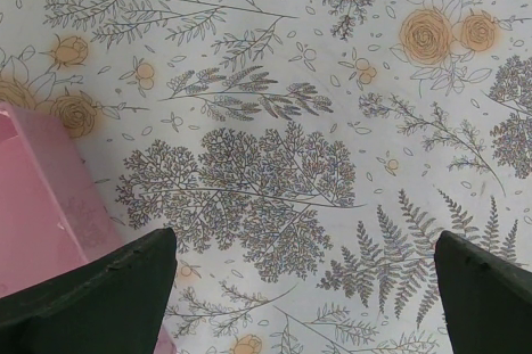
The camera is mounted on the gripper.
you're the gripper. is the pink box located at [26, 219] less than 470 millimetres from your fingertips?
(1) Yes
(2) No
1
